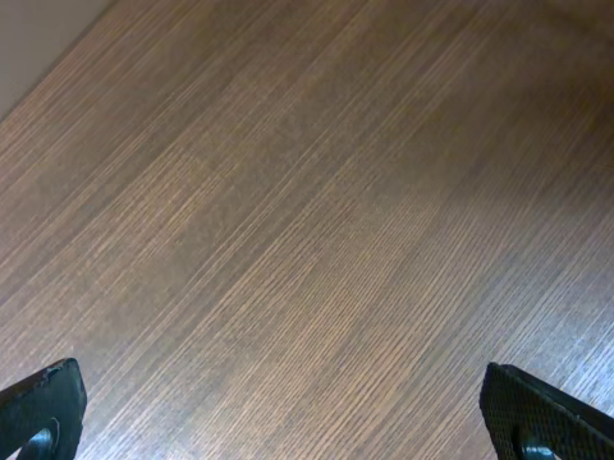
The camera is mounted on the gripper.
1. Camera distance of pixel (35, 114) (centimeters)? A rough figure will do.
Close to 35 cm.
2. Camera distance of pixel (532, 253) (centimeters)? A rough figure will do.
Close to 31 cm.
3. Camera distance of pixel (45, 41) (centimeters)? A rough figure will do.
Close to 33 cm.
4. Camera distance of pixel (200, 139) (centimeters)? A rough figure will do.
Close to 34 cm.
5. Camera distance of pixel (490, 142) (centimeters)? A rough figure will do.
Close to 33 cm.
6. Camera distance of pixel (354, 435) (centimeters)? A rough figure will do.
Close to 29 cm.
